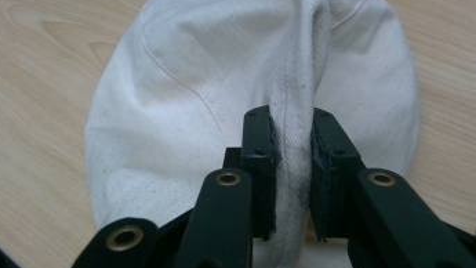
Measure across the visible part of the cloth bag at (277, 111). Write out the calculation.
Real span ~ 18.5 cm
Endpoints: (91, 111), (417, 111)
Apparent span = 417 - 91 = 326 px
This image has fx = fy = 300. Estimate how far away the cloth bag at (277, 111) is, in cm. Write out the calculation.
Depth = focal length * real span / apparent span = 300 * 18.5 / 326 = 17.0 cm
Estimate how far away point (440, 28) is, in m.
0.22
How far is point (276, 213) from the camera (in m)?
0.09
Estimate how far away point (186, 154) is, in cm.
15.3
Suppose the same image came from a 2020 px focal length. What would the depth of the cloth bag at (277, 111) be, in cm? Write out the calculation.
Depth = focal length * real span / apparent span = 2020 * 18.5 / 326 = 114.6 cm
